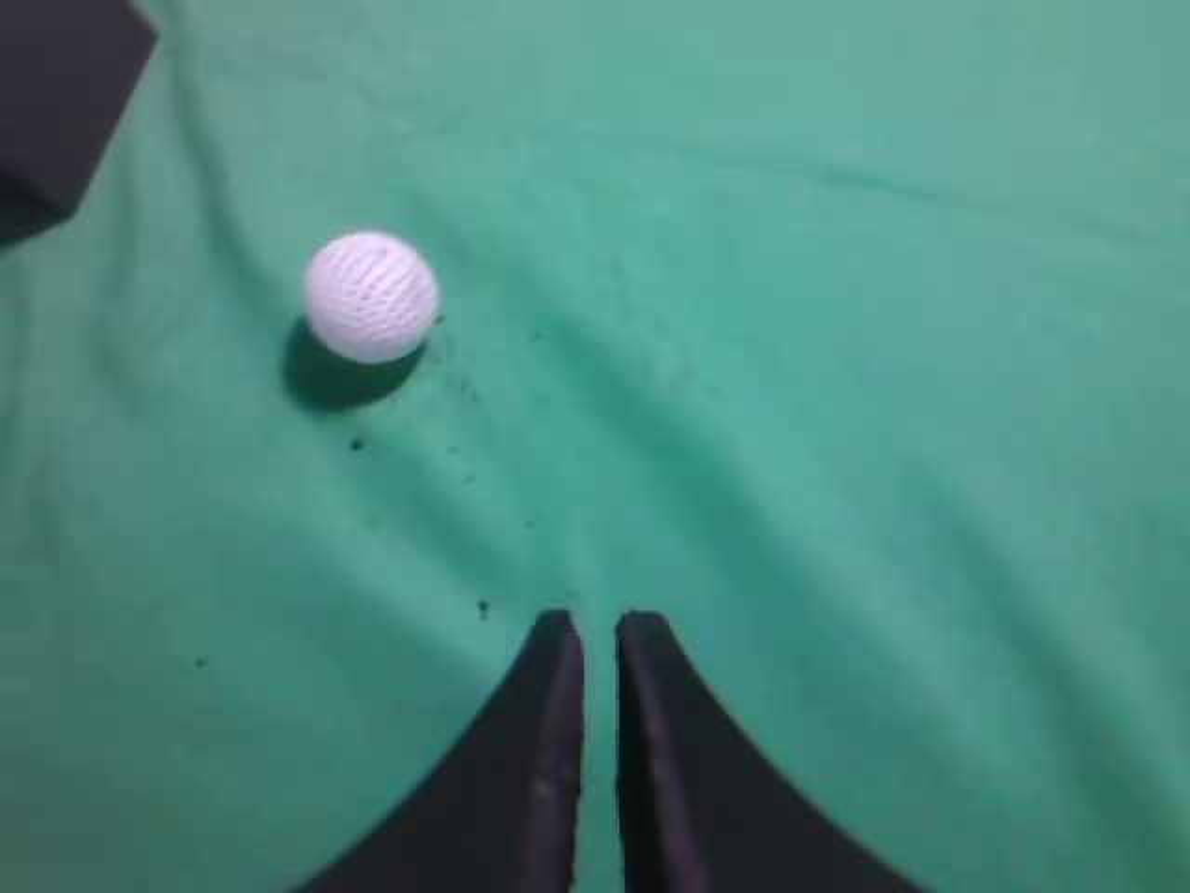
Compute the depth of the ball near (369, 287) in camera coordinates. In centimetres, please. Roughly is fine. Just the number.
27
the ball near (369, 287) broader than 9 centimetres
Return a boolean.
false
